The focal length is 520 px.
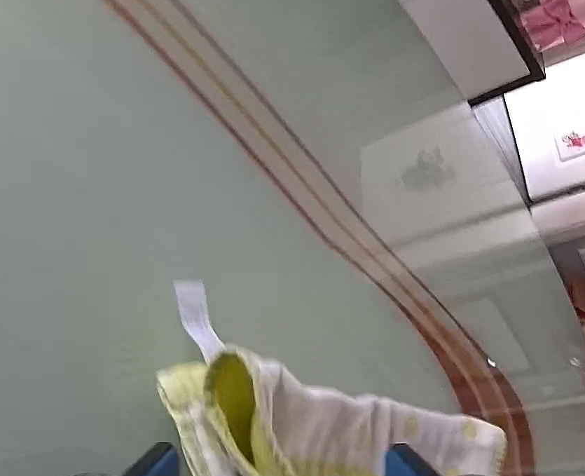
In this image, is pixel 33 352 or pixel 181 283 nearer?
pixel 33 352

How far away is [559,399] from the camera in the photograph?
530mm

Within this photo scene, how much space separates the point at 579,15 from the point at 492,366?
160.3cm

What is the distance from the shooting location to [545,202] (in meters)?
2.459

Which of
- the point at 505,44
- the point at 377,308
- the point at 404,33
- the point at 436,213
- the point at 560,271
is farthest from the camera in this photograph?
the point at 560,271

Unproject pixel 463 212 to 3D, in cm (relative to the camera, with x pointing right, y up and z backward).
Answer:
(14.7, 2.5, -44.3)

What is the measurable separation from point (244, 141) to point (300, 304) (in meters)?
0.085

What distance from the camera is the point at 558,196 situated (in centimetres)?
241.1

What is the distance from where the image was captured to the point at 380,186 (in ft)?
1.133

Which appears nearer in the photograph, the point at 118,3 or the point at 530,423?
the point at 118,3

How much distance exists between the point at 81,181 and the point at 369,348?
0.174 meters

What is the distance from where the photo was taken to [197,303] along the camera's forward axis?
20.4 cm

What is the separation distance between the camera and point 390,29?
1.511ft

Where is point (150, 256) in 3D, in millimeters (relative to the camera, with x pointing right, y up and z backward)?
(-53, -6, -194)

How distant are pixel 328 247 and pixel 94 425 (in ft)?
0.526

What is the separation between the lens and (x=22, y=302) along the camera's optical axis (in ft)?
0.493

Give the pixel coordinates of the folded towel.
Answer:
(298,470)

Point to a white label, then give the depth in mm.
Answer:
(193, 316), 200 mm

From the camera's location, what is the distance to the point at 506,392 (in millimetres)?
409
